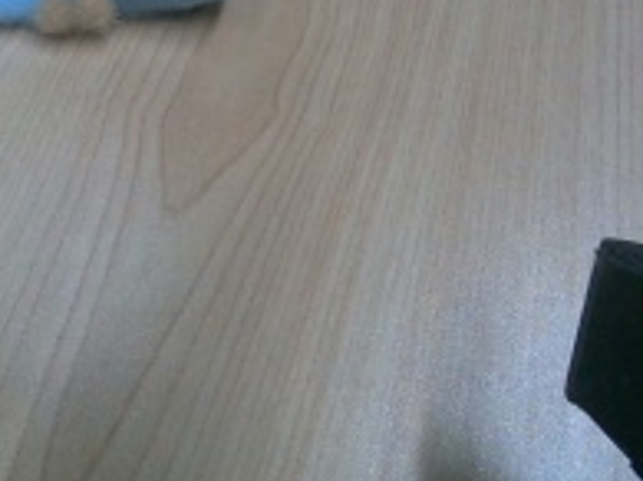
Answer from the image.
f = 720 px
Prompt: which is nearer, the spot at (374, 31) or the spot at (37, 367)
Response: The spot at (37, 367) is closer.

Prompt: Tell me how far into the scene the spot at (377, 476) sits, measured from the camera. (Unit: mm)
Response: Maybe 114 millimetres.

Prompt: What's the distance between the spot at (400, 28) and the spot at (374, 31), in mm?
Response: 6 millimetres

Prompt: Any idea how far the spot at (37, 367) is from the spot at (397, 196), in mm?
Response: roughly 75 millimetres

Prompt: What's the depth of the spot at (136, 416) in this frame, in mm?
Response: About 114 millimetres.

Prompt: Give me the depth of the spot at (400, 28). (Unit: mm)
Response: Roughly 172 millimetres.

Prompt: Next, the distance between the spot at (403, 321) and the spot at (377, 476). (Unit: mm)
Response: Around 28 millimetres, point to point.

